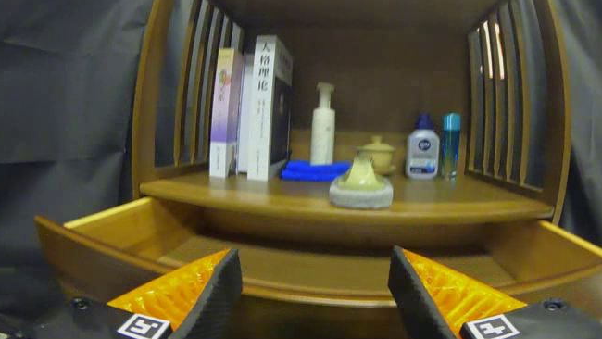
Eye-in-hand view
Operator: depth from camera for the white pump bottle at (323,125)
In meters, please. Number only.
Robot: 0.547
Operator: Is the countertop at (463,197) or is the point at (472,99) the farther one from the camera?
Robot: point at (472,99)
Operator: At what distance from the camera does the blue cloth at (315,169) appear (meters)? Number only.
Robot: 0.502
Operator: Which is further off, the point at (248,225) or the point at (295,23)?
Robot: point at (295,23)
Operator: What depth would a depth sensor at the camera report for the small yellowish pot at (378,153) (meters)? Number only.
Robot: 0.542
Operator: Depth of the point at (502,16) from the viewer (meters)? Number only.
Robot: 0.369
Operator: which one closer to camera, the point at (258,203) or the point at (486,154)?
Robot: point at (258,203)
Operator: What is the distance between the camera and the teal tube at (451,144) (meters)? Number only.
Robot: 0.523
